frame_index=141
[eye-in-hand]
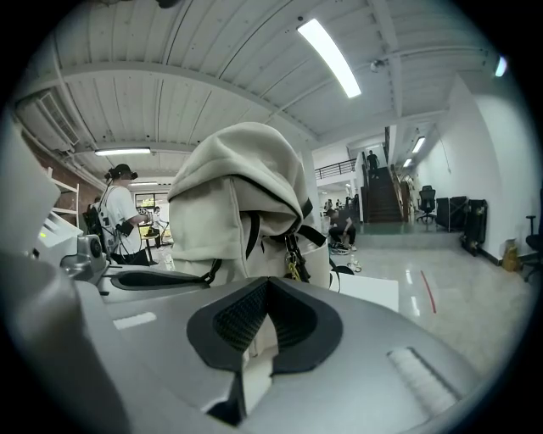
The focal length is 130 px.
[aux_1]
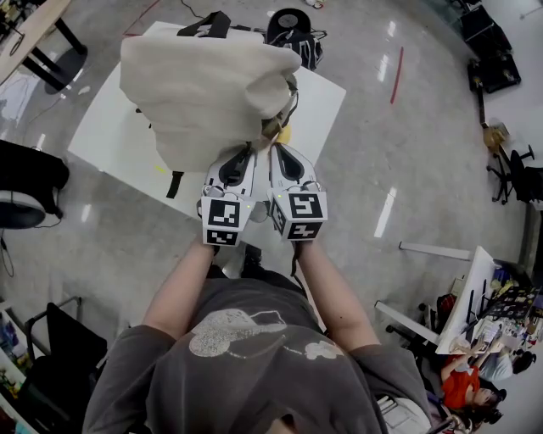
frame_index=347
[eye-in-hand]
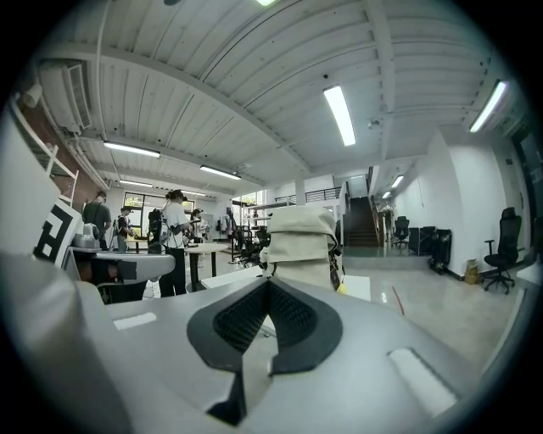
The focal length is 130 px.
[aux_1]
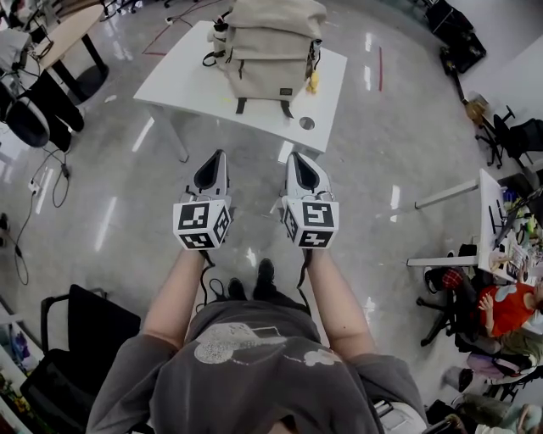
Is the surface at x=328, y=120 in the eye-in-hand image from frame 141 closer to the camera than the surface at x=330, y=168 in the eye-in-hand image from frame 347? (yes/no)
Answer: yes
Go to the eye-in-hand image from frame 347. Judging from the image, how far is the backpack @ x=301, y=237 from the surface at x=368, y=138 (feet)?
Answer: 10.1 ft
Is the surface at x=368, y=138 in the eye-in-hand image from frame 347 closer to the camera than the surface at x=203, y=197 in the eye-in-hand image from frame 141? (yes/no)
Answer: no
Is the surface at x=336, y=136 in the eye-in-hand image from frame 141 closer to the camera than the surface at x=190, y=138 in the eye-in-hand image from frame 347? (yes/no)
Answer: no
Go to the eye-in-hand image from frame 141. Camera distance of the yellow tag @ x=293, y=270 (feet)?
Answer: 0.6 ft
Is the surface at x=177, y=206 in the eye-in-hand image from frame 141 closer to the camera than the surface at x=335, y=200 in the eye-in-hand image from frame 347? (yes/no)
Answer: yes
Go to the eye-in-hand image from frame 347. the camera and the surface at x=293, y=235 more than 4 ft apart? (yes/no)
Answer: no
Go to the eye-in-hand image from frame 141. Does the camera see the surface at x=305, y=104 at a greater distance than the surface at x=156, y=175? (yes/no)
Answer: no
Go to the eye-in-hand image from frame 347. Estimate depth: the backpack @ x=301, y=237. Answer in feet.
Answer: 1.6 ft
